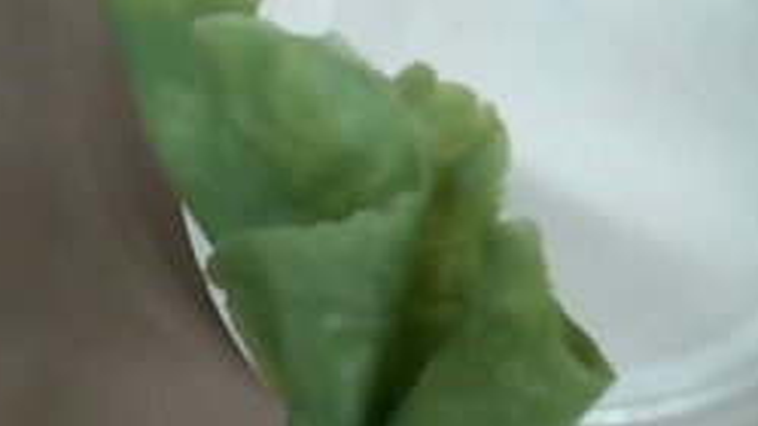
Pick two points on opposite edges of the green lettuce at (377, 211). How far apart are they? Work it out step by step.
Real size ≈ 3.4 cm
Endpoints: (211, 280), (507, 158)
Apparent size = √((507 - 211)² + (280 - 158)²) = 320 px
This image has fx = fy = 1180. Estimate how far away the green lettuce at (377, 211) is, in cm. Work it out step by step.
Distance from the camera = focal length × real size / apparent size = 1180 × 3.4 / 320 = 12.5 cm
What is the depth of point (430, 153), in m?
0.125
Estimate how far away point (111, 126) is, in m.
0.243
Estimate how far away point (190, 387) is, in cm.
26.1
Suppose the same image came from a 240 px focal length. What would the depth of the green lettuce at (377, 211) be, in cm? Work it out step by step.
Distance from the camera = focal length × real size / apparent size = 240 × 3.4 / 320 = 2.5 cm
